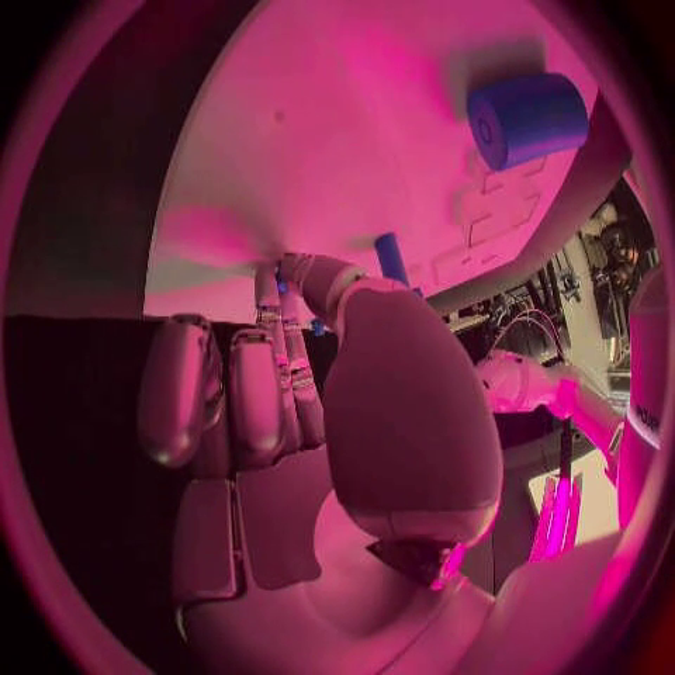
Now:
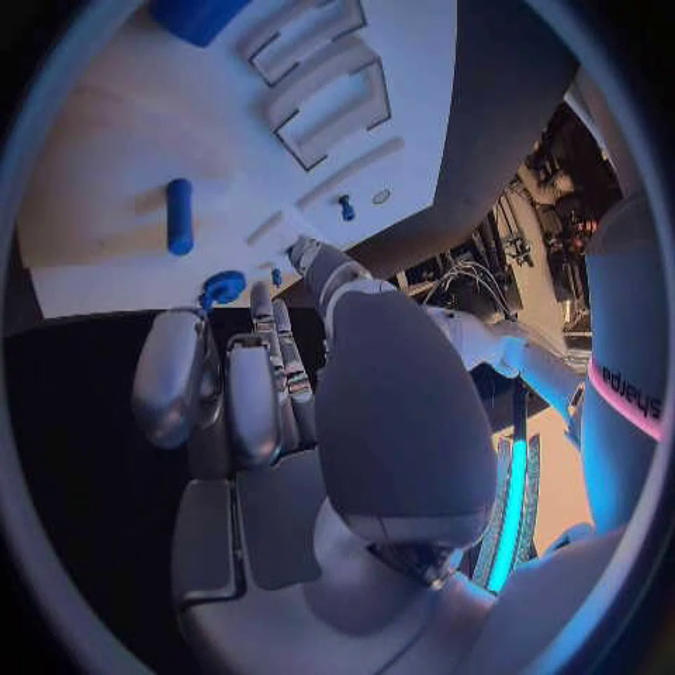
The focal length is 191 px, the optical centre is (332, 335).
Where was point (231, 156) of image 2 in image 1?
[421, 220]
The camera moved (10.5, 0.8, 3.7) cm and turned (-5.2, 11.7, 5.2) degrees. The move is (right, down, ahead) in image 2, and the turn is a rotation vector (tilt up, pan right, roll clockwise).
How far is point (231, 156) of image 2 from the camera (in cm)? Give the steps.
Match in image 1: (421, 220)
Lens distortion: too large to triangulate
Depth ≈ 9.7 cm
